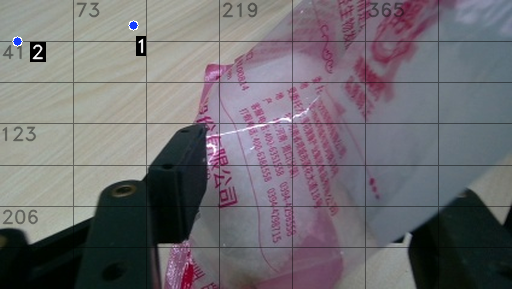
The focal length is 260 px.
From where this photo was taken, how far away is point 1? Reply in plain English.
It's roughly 22.8cm from the lens.

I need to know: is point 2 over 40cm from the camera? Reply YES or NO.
NO

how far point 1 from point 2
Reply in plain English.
9.4cm or so.

